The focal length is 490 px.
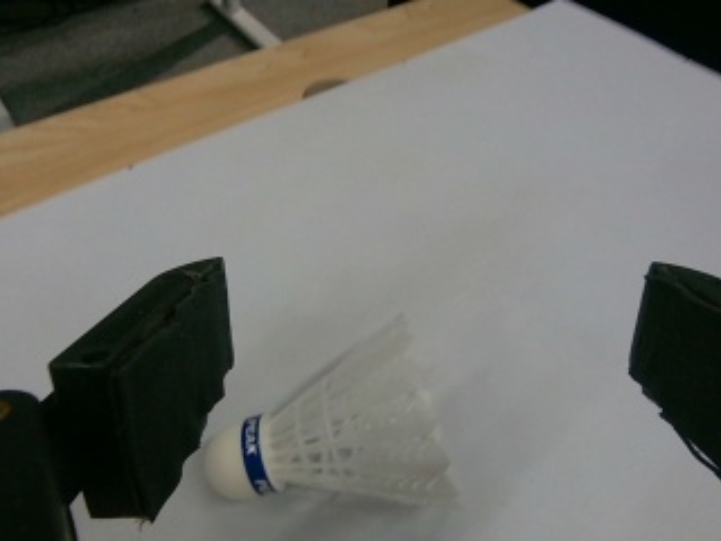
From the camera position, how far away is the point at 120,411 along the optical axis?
0.065 meters

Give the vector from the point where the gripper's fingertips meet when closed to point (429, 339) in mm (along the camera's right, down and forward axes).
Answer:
(14, 22, 101)

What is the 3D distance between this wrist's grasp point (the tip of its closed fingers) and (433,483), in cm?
5.9

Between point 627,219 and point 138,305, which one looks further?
point 627,219

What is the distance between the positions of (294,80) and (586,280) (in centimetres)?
25.3

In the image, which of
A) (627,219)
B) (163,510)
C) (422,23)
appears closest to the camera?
(163,510)

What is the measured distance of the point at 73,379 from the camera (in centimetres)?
6.4

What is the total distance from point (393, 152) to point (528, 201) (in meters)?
0.083

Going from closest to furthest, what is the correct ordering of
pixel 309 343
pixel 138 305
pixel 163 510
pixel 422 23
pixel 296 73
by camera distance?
pixel 138 305, pixel 163 510, pixel 309 343, pixel 296 73, pixel 422 23

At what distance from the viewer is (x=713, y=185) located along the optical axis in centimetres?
29.0

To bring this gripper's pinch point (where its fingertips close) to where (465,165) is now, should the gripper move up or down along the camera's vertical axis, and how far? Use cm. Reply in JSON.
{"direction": "up", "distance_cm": 6.9}

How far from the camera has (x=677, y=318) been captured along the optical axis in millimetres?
79

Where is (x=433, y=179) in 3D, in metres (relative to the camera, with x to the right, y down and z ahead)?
(0.042, -0.052, 0.277)

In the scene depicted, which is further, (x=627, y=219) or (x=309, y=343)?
(x=627, y=219)

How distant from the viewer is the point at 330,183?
27.0cm

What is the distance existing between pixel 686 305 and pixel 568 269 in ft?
0.567

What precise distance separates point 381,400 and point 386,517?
0.055 meters

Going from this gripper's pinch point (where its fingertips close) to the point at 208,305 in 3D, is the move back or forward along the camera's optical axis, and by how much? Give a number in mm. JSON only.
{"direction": "back", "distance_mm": 24}

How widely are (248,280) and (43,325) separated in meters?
0.083

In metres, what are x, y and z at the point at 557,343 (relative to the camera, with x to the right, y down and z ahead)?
(0.089, 0.033, 0.215)

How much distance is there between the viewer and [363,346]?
158 millimetres

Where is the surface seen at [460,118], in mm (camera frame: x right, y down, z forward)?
(65, -99, 315)

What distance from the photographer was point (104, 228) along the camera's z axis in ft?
0.790

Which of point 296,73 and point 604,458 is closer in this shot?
point 604,458

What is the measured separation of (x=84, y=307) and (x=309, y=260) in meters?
0.098

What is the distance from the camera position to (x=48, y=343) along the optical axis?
202 mm

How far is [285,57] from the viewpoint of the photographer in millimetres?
383
